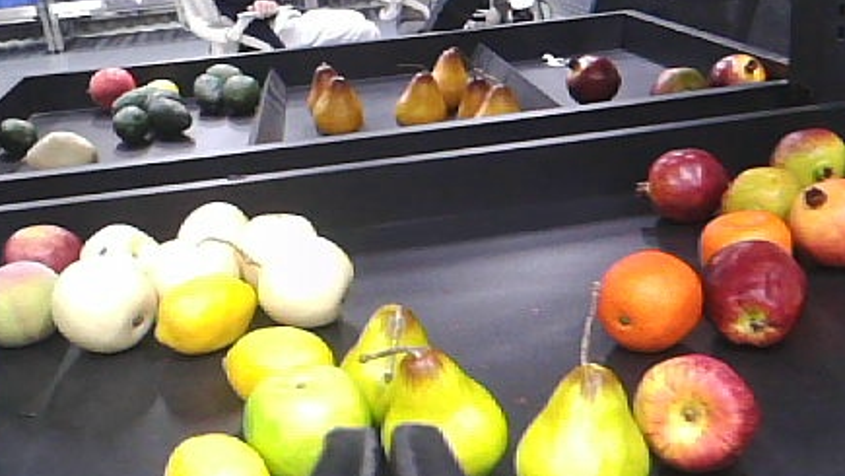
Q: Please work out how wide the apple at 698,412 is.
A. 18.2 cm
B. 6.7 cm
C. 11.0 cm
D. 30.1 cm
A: B
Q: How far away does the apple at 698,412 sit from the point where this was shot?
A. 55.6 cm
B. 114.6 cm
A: A
